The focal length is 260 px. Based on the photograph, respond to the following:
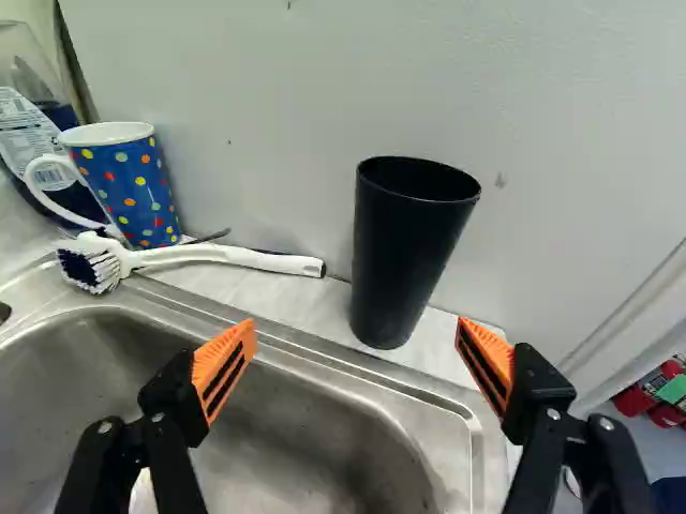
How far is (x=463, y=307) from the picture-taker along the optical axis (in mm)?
307

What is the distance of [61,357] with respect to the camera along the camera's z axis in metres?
0.25

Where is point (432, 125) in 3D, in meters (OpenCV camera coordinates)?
(0.068, -0.120, 0.215)

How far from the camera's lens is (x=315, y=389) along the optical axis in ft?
0.77

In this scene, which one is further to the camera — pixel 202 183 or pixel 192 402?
pixel 202 183

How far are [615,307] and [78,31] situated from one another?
641 mm

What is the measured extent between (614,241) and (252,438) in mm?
449

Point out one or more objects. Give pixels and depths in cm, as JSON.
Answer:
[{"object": "spotted mug", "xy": [128, 186], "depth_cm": 28.0}]

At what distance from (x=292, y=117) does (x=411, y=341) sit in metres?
0.26

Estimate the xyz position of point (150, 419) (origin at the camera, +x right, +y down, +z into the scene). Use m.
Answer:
(-0.081, 0.061, 0.102)

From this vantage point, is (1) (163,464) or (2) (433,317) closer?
(1) (163,464)

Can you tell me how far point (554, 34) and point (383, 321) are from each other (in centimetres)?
24.1

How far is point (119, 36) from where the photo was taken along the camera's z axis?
0.827 feet

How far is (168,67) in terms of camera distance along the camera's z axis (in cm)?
25.6

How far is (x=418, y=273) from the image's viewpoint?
0.628ft

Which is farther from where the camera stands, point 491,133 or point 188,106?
point 188,106

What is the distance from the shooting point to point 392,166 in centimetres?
21.8

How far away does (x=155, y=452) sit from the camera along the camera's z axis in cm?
9.2
